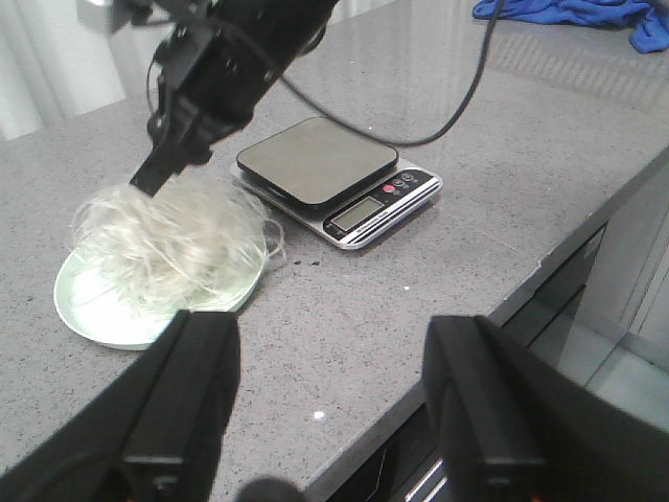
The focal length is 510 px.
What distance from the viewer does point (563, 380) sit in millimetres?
84

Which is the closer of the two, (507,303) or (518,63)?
(507,303)

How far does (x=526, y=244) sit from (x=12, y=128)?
679mm

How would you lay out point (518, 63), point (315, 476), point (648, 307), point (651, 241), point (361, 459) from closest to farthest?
point (315, 476)
point (361, 459)
point (518, 63)
point (651, 241)
point (648, 307)

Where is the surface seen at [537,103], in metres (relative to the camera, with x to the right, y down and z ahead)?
(0.274, -0.169, 0.698)

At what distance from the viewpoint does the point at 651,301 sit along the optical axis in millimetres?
1249

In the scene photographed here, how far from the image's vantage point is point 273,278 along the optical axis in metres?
0.47

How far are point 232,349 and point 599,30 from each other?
985mm

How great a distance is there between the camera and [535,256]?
0.47 metres

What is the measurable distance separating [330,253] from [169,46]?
0.23m

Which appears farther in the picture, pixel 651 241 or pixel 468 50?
pixel 651 241

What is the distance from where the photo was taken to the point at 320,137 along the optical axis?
58.8 centimetres

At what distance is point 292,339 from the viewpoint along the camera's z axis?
0.41 metres

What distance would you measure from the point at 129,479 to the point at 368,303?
36.7 centimetres

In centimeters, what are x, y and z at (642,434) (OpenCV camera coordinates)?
(4.2, 2.8, 7.0)

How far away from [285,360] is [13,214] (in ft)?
1.24

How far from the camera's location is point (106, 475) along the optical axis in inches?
2.66

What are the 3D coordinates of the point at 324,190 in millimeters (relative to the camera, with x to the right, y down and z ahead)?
(-11, -37, 507)

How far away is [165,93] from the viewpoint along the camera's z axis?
34.3 centimetres

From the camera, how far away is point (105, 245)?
0.44 metres

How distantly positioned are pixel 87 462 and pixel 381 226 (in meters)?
0.42

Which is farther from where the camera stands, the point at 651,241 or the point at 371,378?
the point at 651,241

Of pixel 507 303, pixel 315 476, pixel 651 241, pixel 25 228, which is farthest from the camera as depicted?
pixel 651 241
